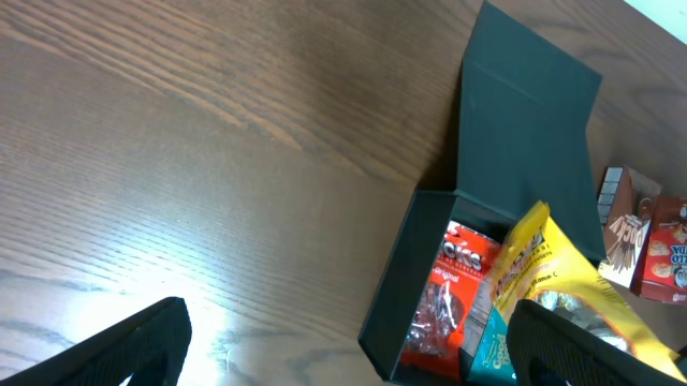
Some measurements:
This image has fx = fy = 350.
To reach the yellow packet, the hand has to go right.
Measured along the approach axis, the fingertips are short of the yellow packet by 6 inches.
